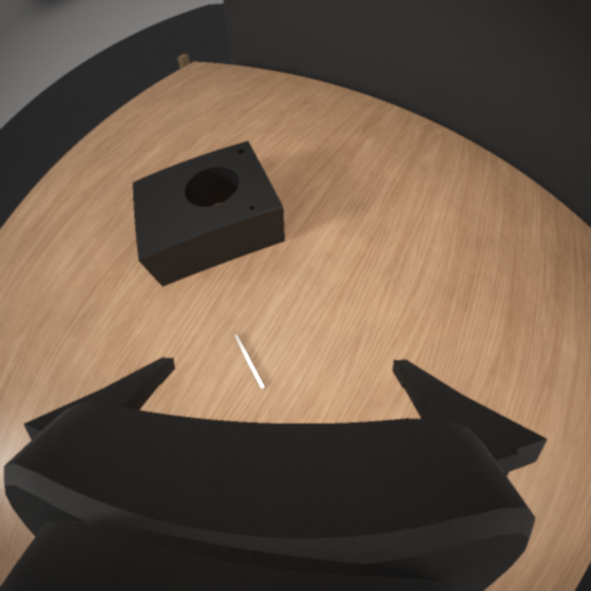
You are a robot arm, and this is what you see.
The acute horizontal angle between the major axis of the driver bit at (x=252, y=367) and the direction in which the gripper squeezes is 60 degrees.
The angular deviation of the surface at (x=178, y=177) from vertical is 90 degrees.
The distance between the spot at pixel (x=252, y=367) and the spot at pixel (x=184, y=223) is 0.134 metres.
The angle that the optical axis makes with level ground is 67 degrees.
